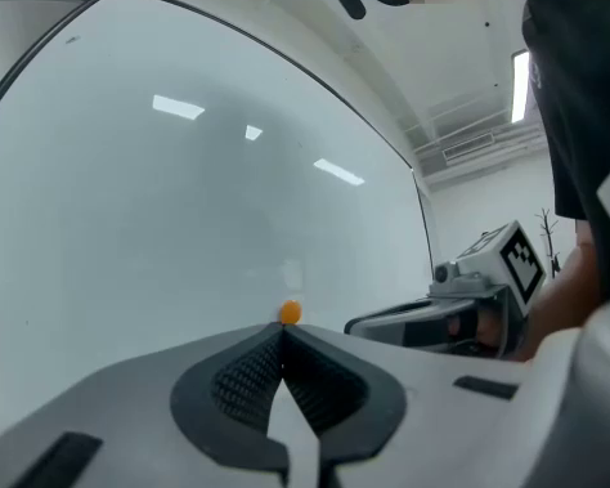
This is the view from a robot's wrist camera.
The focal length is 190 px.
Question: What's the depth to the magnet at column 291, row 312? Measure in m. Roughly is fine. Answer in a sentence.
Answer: The photo places the magnet at column 291, row 312 at a depth of 0.24 m.

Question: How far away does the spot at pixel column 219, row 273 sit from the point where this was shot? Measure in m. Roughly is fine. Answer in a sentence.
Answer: The z-distance from the camera to the spot at pixel column 219, row 273 is 0.19 m.

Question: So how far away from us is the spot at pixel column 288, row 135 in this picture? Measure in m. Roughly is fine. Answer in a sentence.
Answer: The spot at pixel column 288, row 135 appears at a camera distance of 0.29 m.

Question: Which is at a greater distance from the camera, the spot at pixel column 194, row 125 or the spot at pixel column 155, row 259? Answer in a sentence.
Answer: Seen from the camera, of the spot at pixel column 194, row 125 and the spot at pixel column 155, row 259 the further one is the spot at pixel column 194, row 125.

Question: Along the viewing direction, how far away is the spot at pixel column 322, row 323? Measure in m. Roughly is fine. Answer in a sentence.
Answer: The z-distance from the camera to the spot at pixel column 322, row 323 is 0.28 m.

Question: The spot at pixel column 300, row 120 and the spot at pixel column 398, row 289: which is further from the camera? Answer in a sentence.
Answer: As for the spot at pixel column 300, row 120 and the spot at pixel column 398, row 289, the farther away is the spot at pixel column 398, row 289.

